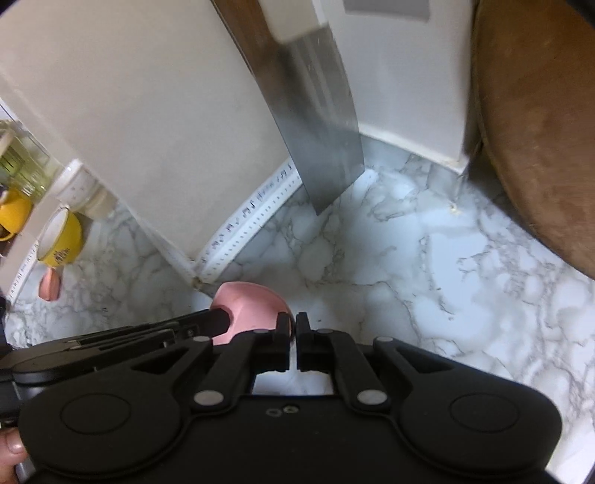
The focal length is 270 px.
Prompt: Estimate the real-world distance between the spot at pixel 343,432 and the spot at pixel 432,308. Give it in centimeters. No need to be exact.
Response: 23 cm

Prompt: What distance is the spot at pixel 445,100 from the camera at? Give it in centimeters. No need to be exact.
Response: 20 cm

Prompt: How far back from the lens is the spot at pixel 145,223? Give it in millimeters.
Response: 196 mm

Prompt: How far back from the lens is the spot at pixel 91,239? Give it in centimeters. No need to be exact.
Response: 47 cm

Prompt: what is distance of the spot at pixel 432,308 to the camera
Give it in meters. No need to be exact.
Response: 0.24 m

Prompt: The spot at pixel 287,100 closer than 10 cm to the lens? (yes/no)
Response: no

